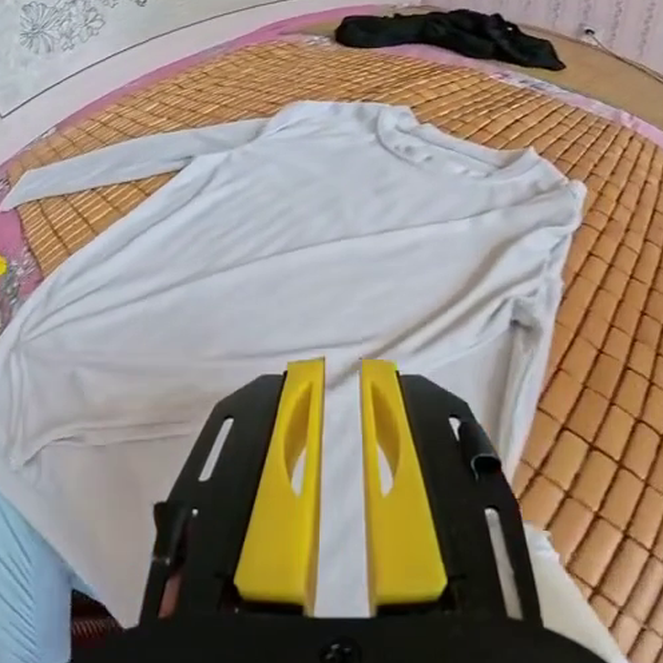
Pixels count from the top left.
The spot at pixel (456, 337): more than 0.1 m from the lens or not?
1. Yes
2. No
1
